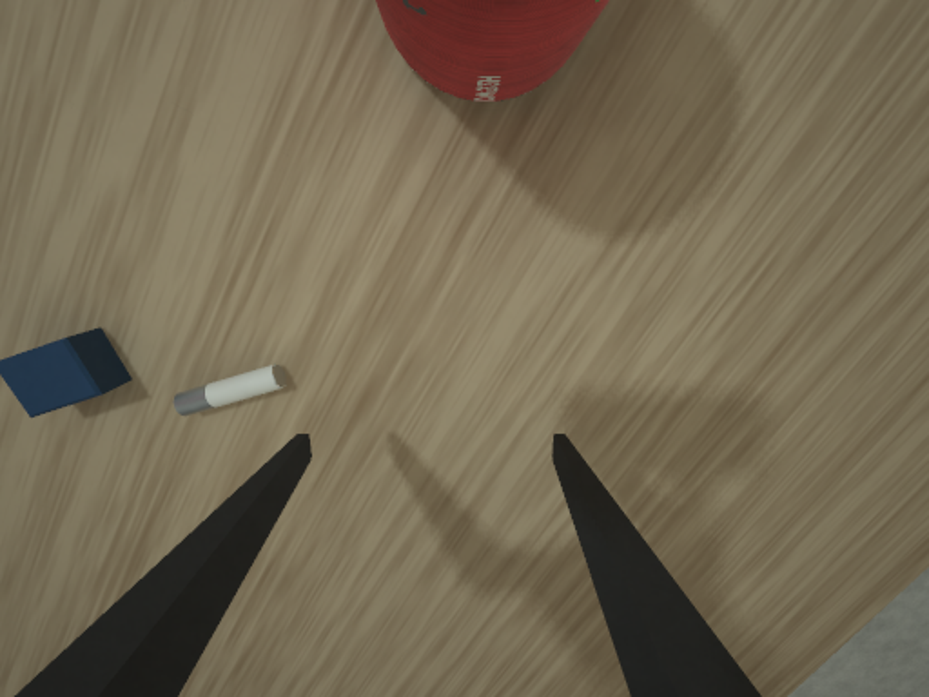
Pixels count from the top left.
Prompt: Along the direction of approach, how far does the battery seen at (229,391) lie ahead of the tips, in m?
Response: ~0.037 m.

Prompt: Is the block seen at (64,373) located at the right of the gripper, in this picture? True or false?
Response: False.

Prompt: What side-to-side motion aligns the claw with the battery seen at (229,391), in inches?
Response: 3.3 in to the left.

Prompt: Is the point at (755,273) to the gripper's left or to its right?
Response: Right.

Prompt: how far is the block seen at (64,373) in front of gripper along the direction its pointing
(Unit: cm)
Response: ~2.8 cm.

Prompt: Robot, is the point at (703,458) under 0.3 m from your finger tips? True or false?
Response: True.

